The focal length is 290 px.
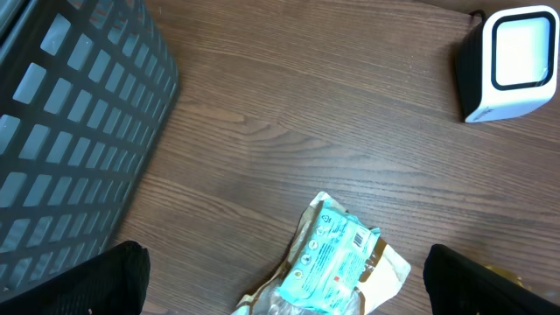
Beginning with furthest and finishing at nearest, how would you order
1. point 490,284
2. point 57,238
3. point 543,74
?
point 543,74, point 57,238, point 490,284

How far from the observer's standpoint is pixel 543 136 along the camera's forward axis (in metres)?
0.393

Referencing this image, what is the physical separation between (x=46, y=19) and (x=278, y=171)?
0.944 feet

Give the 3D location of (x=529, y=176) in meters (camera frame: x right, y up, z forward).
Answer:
(0.341, -0.024, 0.386)

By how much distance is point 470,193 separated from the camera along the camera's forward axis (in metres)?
0.386

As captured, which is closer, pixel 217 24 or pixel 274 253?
pixel 274 253

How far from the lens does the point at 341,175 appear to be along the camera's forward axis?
397 millimetres

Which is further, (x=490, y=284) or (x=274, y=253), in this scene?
(x=274, y=253)

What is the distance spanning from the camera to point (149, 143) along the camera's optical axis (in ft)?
1.203

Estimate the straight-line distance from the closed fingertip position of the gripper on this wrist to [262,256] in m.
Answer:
0.307

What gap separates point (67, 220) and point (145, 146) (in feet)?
0.403

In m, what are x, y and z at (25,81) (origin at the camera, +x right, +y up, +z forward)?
(-0.160, 0.048, 0.176)

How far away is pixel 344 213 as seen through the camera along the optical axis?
1.233ft

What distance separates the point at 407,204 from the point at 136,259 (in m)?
0.369

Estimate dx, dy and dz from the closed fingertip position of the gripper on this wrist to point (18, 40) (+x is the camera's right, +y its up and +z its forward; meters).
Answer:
(-0.151, 0.102, 0.068)

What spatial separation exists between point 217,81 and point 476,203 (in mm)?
404

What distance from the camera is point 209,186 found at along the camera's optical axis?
40.3 cm

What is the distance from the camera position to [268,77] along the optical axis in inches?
16.69

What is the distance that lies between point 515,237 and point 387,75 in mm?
279

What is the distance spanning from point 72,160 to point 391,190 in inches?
14.40

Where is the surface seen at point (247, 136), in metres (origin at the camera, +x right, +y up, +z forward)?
(-0.049, 0.031, 0.411)

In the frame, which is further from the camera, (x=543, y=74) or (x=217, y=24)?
(x=217, y=24)

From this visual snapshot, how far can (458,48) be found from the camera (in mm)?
418

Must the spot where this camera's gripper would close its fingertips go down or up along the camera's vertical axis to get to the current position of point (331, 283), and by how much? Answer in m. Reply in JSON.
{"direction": "down", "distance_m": 0.111}

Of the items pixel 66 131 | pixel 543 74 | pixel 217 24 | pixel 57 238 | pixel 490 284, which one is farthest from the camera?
pixel 217 24

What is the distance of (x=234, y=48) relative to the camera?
43.3 centimetres

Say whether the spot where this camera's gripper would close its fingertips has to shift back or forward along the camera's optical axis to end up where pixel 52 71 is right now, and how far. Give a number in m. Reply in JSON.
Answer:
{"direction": "forward", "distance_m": 0.095}
